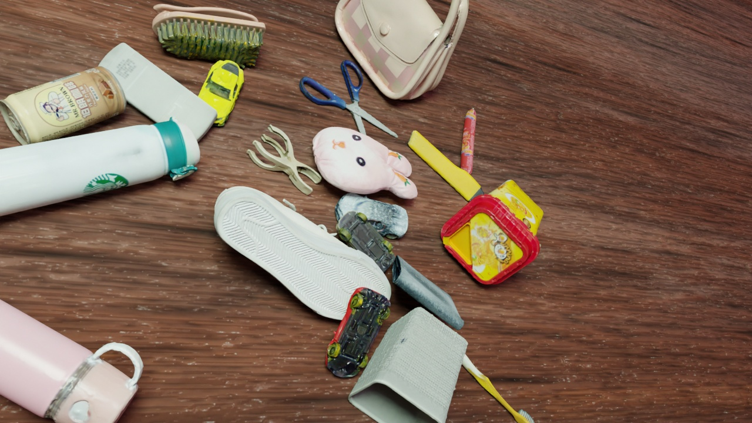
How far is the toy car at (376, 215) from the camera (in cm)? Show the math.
Opposite edges: (337, 201), (408, 227)
Real size across the view ≈ 10.2 cm
Size in pixels = sqrt((408 - 337)^2 + (227 - 201)^2) = 76 px
Focal length ≈ 540 px
Depth = focal length * real size / size in pixels = 540 * 10.2 / 76 = 72.5 cm
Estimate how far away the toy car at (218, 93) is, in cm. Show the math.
Opposite edges: (239, 66), (214, 123)
Real size across the view ≈ 8.3 cm
Size in pixels = sqrt((239 - 214)^2 + (123 - 66)^2) = 62 px
Depth = focal length * real size / size in pixels = 540 * 8.3 / 62 = 72.3 cm
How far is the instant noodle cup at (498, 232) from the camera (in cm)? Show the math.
Opposite edges: (462, 265), (533, 201)
Real size across the view ≈ 13.8 cm
Size in pixels = sqrt((533 - 462)^2 + (265 - 201)^2) = 96 px
Depth = focal length * real size / size in pixels = 540 * 13.8 / 96 = 77.6 cm
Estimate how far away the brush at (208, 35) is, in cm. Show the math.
Opposite edges: (152, 24), (262, 43)
Real size across the view ≈ 15.4 cm
Size in pixels = sqrt((262 - 152)^2 + (43 - 24)^2) = 112 px
Depth = focal length * real size / size in pixels = 540 * 15.4 / 112 = 74.2 cm
